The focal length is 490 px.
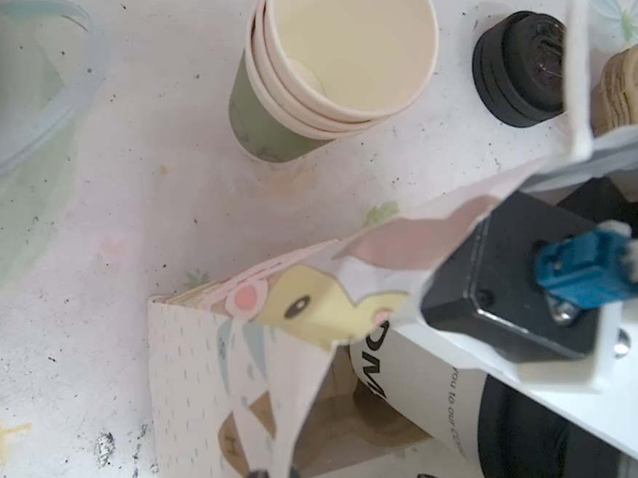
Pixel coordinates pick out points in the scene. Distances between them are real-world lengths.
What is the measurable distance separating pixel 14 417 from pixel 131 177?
15.3 centimetres

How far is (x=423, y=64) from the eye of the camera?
0.787ft

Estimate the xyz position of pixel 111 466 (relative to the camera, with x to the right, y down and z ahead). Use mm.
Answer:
(-129, 130, 294)

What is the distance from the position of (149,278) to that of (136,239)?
0.025 m

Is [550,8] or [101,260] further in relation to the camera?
[550,8]

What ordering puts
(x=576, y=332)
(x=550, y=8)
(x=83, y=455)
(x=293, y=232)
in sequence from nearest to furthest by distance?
(x=576, y=332) < (x=83, y=455) < (x=293, y=232) < (x=550, y=8)

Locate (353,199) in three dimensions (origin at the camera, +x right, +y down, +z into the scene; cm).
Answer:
(2.4, -3.0, 37.8)

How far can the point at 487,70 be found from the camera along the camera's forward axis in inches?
16.66

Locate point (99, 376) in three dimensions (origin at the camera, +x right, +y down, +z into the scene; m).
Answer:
(-0.139, 0.079, 0.296)

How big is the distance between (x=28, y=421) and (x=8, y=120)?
17.4 centimetres

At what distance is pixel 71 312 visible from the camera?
0.293 meters

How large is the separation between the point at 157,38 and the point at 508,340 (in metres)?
0.307

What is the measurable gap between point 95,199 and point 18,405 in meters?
0.125

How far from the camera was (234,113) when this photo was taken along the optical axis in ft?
1.012

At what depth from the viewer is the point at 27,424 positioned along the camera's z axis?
0.278 metres

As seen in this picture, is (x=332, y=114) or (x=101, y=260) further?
(x=101, y=260)

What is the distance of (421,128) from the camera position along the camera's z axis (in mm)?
409

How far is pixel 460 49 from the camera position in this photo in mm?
434

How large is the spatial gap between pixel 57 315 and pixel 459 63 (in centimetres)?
36.7

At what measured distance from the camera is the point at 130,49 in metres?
0.324

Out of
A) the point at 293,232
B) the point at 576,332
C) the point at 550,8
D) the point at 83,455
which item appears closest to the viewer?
the point at 576,332

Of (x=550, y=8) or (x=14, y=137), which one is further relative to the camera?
(x=550, y=8)

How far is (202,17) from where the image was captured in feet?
1.135
